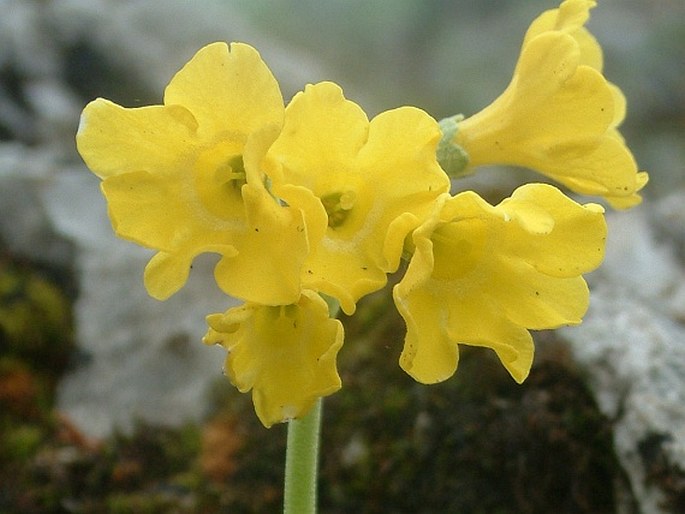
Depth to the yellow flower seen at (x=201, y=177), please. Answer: 0.128 m
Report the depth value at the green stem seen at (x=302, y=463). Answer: 0.142 m
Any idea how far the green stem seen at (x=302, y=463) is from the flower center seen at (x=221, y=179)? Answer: 0.033 m
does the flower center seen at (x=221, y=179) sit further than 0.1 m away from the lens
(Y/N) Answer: Y
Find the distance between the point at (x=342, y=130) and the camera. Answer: 0.124 m
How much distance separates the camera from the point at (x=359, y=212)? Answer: 0.127 m
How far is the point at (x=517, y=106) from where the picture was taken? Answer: 0.142 m
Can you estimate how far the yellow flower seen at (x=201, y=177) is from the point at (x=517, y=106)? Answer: 0.037 m
